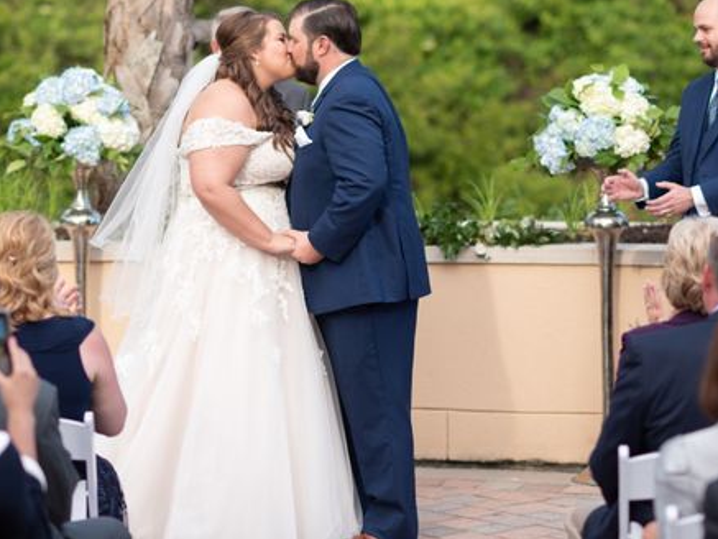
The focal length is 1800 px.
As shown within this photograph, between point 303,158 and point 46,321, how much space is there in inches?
61.1

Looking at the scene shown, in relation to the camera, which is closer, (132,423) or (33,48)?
(132,423)

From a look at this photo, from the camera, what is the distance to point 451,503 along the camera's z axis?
709 centimetres

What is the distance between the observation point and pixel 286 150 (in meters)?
6.17

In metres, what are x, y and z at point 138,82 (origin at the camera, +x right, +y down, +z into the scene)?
(-1.00, -0.85, 8.11)

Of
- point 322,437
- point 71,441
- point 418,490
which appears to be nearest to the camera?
point 71,441

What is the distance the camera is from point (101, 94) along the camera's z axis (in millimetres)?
7455

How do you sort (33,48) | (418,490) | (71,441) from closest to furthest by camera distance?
(71,441) → (418,490) → (33,48)

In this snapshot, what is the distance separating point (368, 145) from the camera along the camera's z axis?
236 inches

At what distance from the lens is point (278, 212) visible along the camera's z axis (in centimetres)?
619

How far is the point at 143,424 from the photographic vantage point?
6132 millimetres

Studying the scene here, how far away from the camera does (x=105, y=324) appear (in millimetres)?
7796

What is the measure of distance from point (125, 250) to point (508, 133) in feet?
45.6

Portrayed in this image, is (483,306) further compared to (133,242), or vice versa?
(483,306)

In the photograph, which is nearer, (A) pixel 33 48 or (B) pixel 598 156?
(B) pixel 598 156

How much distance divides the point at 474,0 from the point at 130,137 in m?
14.0

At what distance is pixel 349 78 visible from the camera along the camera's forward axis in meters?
6.10

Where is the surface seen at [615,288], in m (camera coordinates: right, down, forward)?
(1.07, 0.08, 7.53)

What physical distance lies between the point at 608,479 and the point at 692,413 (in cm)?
26

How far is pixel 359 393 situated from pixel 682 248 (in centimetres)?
188

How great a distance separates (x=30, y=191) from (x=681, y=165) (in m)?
3.06

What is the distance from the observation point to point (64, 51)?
1888cm

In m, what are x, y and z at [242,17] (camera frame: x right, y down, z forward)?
(-0.40, -0.87, 6.17)
